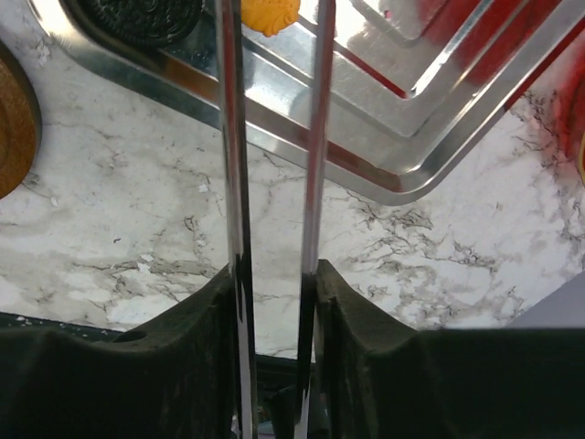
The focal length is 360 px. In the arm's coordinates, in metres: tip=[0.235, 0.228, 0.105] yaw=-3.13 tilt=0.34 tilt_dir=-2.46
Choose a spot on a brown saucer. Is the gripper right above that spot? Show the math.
Brown saucer: at (21, 127)
Where the gripper would land: (240, 159)
Offset right in the picture ≈ -0.100 m
Offset up in the picture ≈ 0.038 m
Picture right, in the arm's axes = (cos(yaw), sin(yaw)) = (cos(-3.13), sin(-3.13)) = (-1.000, -0.012)
Picture up, in the arm's axes = (-sin(yaw), cos(yaw)) = (0.012, -1.000)
Move = offset right * picture right + offset up * picture up = -0.100 * (-1.000, -0.012) + 0.038 * (0.012, -1.000) = (0.100, -0.037) m
Target = tip + move = (0.235, 0.228) + (0.100, -0.037) = (0.335, 0.191) m
Length of the move = sqrt(0.100^2 + (-0.037)^2) = 0.107 m
Lined up (within 0.02 m)? 0.107 >= 0.02, so no
